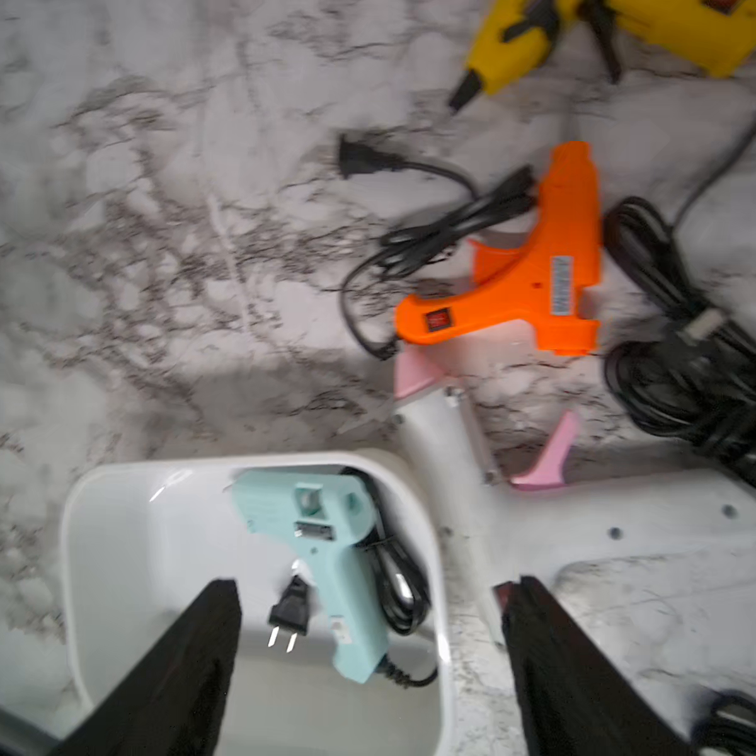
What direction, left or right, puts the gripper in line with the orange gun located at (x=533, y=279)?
Right.

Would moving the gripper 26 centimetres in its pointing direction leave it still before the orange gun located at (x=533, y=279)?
No.

